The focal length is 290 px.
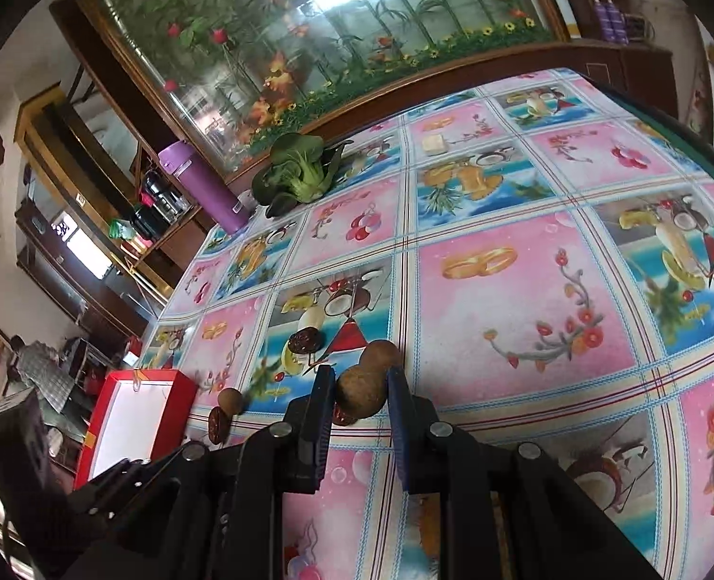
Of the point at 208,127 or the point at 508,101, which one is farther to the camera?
the point at 208,127

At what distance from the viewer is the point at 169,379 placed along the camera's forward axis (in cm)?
27.0

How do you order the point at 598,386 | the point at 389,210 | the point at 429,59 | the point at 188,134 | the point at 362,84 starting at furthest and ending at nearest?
the point at 188,134
the point at 362,84
the point at 429,59
the point at 389,210
the point at 598,386

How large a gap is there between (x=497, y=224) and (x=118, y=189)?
2.462 m

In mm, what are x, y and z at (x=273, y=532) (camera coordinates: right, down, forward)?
(-17, 49, 43)

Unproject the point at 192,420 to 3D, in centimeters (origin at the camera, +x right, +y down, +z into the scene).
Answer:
(-16.2, 12.7, 23.3)

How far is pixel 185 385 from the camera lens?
0.814 feet

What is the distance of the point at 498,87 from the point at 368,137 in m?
0.246

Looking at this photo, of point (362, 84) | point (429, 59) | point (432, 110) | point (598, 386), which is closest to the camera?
point (598, 386)

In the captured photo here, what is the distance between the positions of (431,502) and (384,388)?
0.064 meters

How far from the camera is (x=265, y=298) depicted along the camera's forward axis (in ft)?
0.976

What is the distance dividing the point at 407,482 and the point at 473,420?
77mm

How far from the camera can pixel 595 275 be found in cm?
13.3

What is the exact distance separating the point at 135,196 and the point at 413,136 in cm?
223.2

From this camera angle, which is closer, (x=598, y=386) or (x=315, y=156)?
(x=598, y=386)

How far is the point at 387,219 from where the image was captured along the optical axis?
0.911 feet

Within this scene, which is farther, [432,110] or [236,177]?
[236,177]

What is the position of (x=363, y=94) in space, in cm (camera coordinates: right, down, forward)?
(2.7, -83.3, 105.0)

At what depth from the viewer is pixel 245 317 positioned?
29.6 centimetres

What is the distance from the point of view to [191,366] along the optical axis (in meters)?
0.296

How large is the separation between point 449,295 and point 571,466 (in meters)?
0.128

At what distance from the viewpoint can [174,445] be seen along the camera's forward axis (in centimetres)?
21.1

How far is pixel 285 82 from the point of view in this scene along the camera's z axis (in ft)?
3.302
